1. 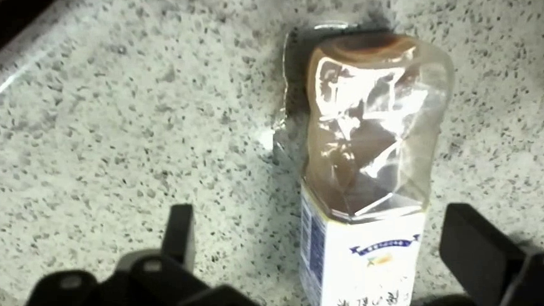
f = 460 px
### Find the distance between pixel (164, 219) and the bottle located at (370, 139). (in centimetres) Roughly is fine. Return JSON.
{"result_cm": 13}

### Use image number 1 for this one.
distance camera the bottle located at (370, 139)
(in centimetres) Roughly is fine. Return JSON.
{"result_cm": 23}

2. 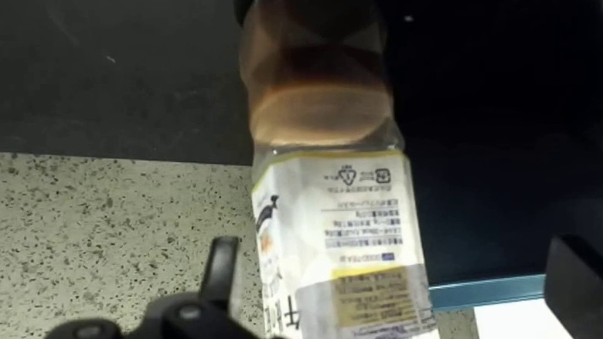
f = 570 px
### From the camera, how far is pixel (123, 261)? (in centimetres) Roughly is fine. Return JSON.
{"result_cm": 46}

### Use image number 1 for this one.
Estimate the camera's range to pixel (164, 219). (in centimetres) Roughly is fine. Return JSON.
{"result_cm": 27}

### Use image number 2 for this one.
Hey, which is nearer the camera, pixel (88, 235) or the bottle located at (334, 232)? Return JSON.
{"result": "bottle located at (334, 232)"}

